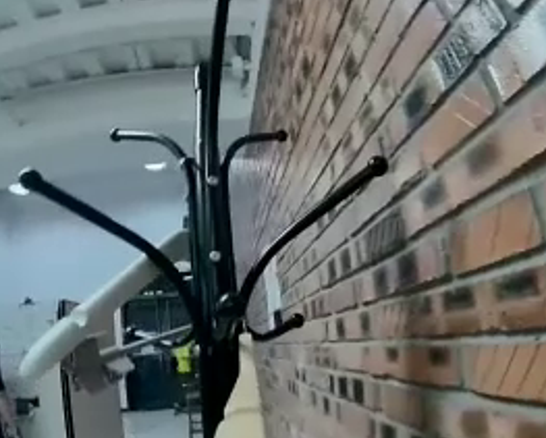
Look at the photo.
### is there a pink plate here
No.

### Along the viewing direction, how far away is point (5, 106)? No need to be exact. Don't use digits.
Sixty-two inches.

### How far from the camera would you say point (364, 61) is? No need to be exact. Don't use digits.
Nineteen inches.

### Can you tell how far the rack at (214, 204) is from the camera? No need to be exact. Don't use digits. It may not be in the frame, in which case answer "NOT_FOUND".
Fourteen inches.

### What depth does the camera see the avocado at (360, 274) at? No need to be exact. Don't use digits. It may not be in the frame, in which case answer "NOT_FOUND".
NOT_FOUND

